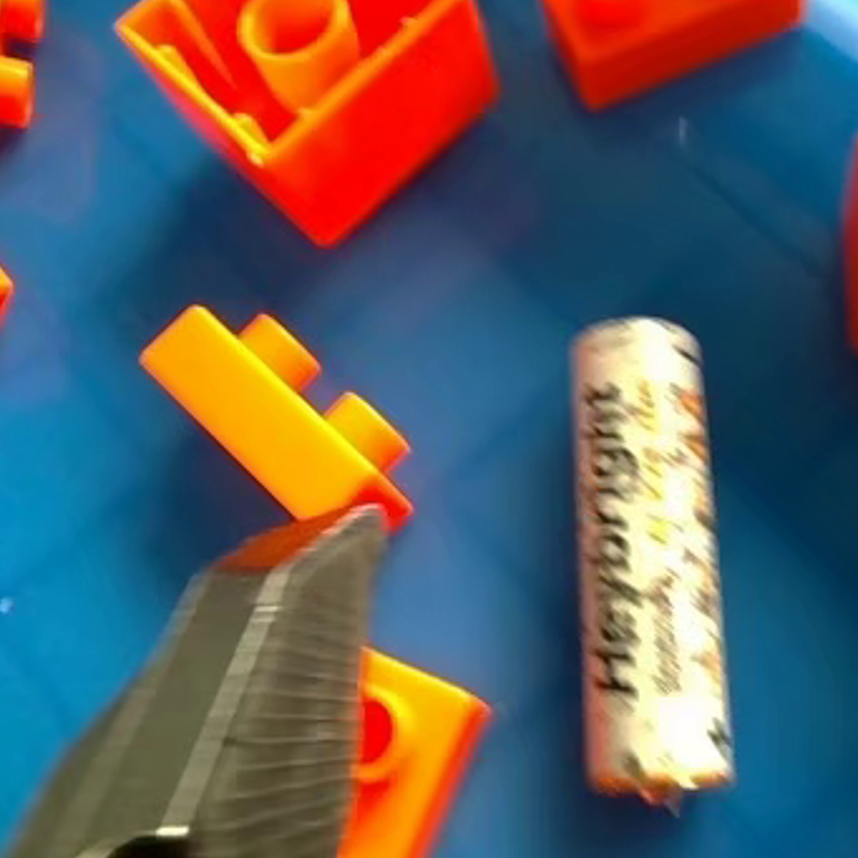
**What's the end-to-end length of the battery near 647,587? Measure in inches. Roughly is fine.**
Approx. 2 in

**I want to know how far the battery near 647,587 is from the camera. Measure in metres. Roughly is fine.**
Approx. 0.10 m

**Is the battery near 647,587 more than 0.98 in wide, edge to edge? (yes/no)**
No

